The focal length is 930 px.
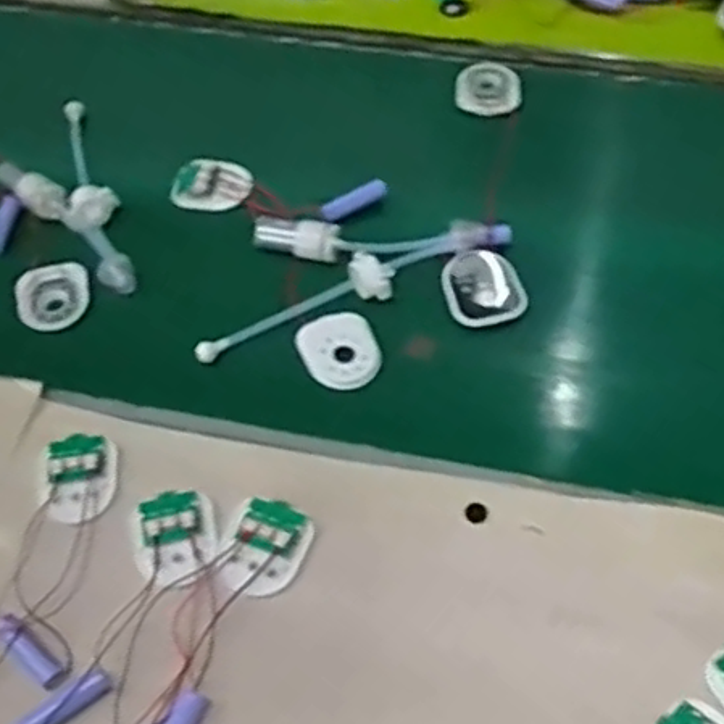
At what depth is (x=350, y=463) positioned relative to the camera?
571 millimetres

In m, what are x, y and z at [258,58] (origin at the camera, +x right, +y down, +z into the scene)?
(-0.096, -0.281, 0.868)

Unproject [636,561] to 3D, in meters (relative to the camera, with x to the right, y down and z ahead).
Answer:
(0.153, 0.112, 0.521)

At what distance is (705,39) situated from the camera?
81.6 centimetres

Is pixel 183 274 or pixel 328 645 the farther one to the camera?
pixel 183 274

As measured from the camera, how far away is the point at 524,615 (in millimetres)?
509

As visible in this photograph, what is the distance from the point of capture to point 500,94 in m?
0.803

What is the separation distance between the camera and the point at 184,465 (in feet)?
1.873

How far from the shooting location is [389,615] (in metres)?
0.515

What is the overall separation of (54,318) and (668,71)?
557mm

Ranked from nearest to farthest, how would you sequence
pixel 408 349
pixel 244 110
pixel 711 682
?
1. pixel 711 682
2. pixel 408 349
3. pixel 244 110

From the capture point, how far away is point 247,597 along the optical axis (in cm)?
52.0

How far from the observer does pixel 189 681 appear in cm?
49.2

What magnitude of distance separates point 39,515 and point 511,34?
590 millimetres

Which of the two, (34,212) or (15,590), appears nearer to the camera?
(15,590)

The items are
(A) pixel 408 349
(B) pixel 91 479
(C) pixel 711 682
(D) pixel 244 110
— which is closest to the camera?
(C) pixel 711 682

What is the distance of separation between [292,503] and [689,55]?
54.7 cm

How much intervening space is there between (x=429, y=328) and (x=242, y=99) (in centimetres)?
36.2

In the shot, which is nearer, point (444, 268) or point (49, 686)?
point (49, 686)

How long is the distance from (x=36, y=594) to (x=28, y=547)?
0.030 m

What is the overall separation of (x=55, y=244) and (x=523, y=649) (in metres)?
0.475

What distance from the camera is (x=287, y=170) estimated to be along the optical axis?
99.3 centimetres

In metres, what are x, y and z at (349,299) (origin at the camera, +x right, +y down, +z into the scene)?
(-0.009, -0.045, 0.663)
